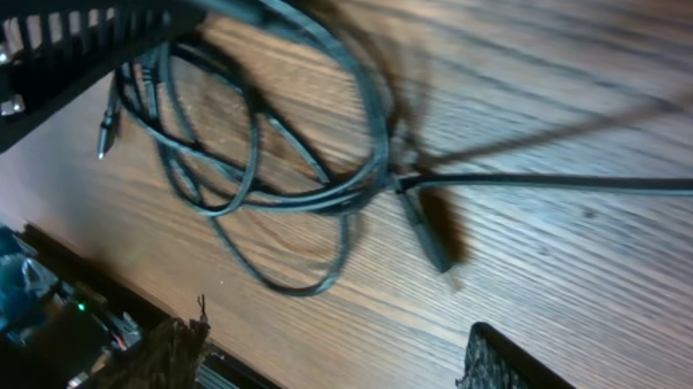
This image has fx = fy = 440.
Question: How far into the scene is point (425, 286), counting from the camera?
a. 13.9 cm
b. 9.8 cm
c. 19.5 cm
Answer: c. 19.5 cm

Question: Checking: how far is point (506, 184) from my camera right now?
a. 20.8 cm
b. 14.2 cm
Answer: b. 14.2 cm

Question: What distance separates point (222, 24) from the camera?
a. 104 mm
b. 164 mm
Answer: b. 164 mm

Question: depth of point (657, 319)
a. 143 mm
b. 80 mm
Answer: a. 143 mm

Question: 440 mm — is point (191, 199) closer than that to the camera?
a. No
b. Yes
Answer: b. Yes

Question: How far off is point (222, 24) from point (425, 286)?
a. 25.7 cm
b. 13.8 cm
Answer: b. 13.8 cm

